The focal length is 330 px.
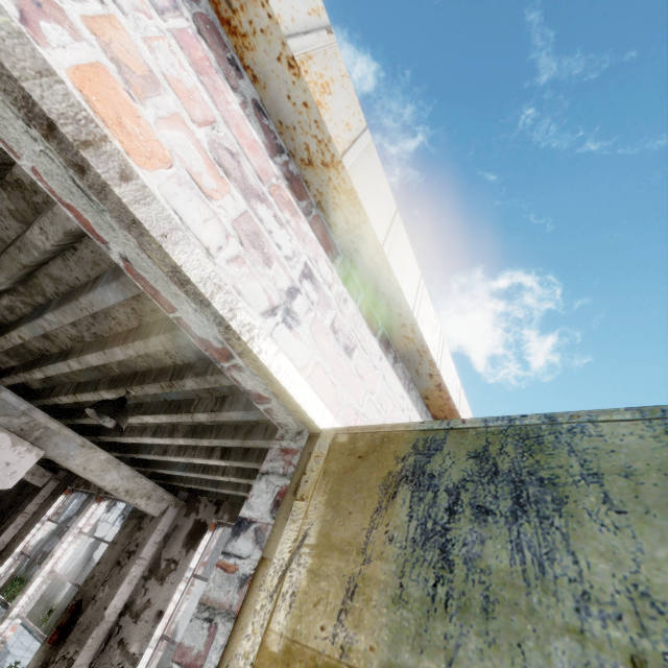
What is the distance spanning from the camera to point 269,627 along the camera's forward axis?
41.7 inches

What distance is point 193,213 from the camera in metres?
1.20

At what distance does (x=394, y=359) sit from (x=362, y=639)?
177 centimetres

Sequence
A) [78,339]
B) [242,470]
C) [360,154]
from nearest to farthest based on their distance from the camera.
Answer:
1. [360,154]
2. [78,339]
3. [242,470]

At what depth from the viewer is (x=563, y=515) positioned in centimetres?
85

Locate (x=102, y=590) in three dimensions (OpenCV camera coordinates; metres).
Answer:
(-3.89, 4.31, 5.61)

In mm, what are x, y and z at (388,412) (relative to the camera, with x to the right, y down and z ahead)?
(376, 541, 2293)

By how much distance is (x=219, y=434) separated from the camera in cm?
400

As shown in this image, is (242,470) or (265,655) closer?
(265,655)

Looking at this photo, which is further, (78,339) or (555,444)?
(78,339)

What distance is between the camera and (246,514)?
150cm

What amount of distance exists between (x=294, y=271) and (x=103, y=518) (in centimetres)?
3465

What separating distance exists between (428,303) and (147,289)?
197 cm

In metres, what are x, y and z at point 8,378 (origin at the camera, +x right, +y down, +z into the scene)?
(-4.74, 0.65, 4.87)

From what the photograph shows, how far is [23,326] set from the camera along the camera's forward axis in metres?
3.41

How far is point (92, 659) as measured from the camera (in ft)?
16.5

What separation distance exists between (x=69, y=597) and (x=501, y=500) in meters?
29.7

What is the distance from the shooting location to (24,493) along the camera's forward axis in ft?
33.8

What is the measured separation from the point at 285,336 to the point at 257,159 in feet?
2.73

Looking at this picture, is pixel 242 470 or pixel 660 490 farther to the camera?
pixel 242 470

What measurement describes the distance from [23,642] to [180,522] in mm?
14322

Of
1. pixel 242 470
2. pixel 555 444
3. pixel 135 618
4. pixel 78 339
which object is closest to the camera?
pixel 555 444

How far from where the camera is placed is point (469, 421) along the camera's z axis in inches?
46.9
